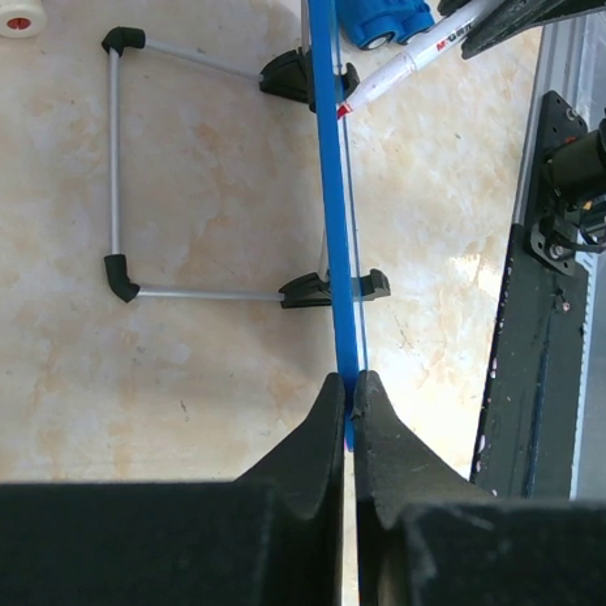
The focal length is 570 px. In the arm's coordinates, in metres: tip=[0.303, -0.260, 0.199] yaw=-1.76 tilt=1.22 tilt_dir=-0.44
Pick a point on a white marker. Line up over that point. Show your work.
White marker: at (434, 42)
Where the gripper would land: (156, 426)
Gap right in the image ≈ 0.034 m
Gap up in the image ≈ 0.126 m
Image right, in the arm's axes = (cos(yaw), sin(yaw)) = (cos(-1.76), sin(-1.76)) = (-0.188, -0.982)
Image up, in the arm's axes = (-sin(yaw), cos(yaw)) = (0.982, -0.188)
Move = gap right × image right + gap up × image up = 0.034 × (-0.188, -0.982) + 0.126 × (0.982, -0.188) = (0.117, -0.057) m
Target = tip + move = (0.303, -0.260) + (0.117, -0.057) = (0.420, -0.317) m
Length of the move = √(0.117² + (-0.057)²) = 0.130 m
Already lined up (within 0.02 m)? 0.130 ≥ 0.02, so no
